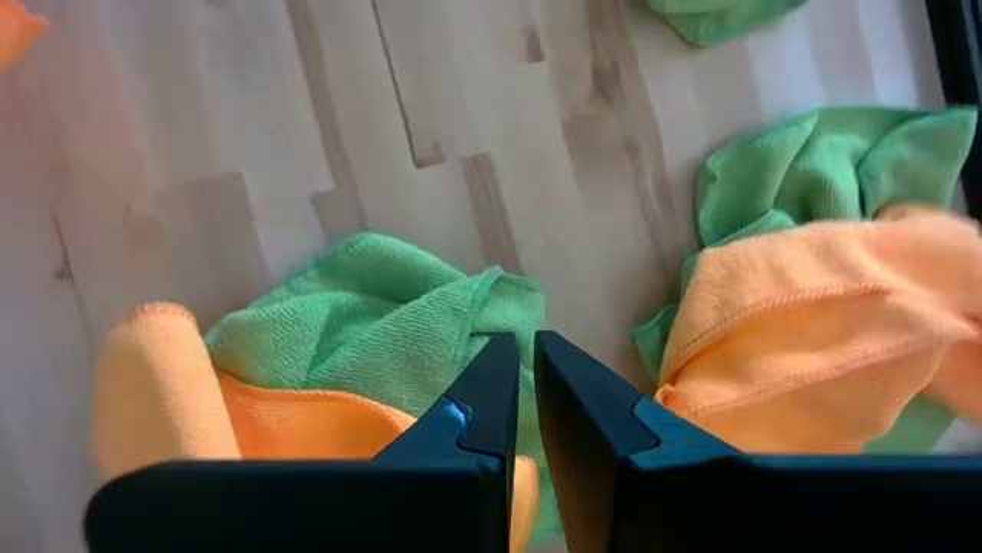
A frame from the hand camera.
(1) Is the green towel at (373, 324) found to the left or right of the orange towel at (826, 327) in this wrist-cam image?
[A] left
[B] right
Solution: A
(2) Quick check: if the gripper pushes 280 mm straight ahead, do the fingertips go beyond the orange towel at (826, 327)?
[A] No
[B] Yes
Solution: B
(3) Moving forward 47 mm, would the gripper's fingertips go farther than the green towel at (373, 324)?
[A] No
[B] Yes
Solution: A
